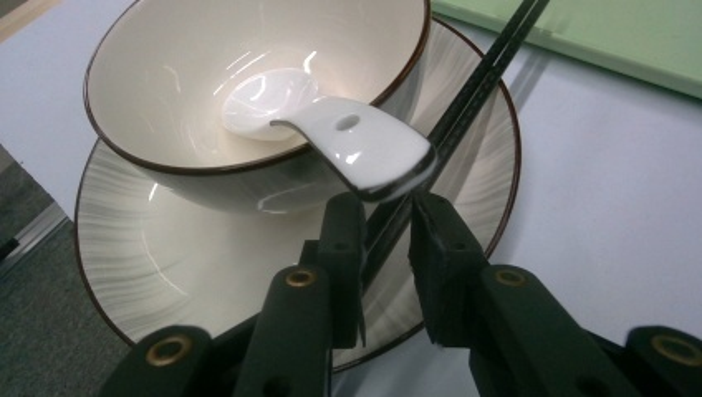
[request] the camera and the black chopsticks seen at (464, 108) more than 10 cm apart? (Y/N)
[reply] Y.
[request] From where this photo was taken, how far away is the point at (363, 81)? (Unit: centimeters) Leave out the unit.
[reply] 15.0
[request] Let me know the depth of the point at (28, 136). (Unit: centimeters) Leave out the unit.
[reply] 22.4
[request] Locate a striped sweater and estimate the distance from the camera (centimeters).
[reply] Not visible.
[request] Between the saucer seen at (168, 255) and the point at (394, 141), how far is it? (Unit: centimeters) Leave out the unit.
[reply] 12.9
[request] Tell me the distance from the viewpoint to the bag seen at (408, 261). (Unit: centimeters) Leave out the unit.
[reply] No bag visible.
